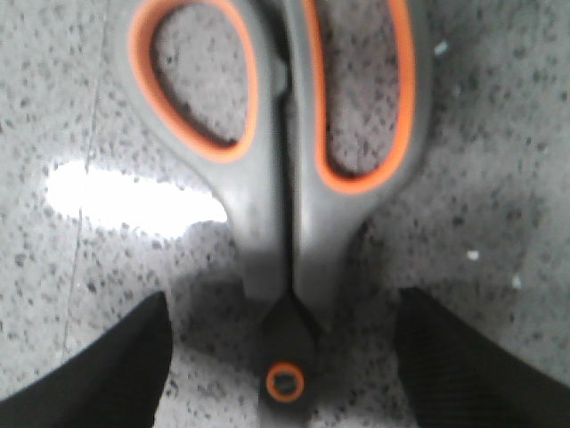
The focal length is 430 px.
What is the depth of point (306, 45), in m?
0.110
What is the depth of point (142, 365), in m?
0.090
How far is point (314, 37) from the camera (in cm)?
11.0
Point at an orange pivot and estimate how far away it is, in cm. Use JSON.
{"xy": [286, 379], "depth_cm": 12.3}
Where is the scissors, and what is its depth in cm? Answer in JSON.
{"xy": [296, 211], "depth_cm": 11.6}
